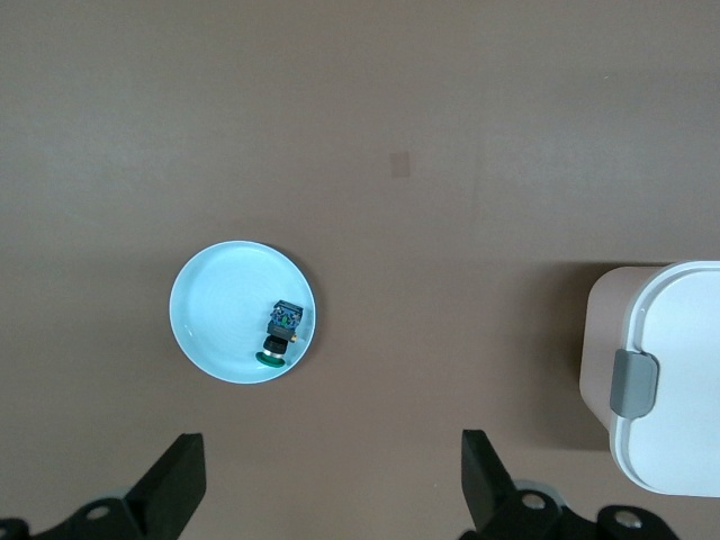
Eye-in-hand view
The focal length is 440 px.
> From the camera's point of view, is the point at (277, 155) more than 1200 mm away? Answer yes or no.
no
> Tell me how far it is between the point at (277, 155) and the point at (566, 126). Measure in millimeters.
349
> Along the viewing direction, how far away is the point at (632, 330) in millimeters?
404
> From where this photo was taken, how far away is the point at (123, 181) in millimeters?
537
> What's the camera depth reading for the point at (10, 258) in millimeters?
554
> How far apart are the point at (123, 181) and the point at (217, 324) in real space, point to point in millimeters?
212
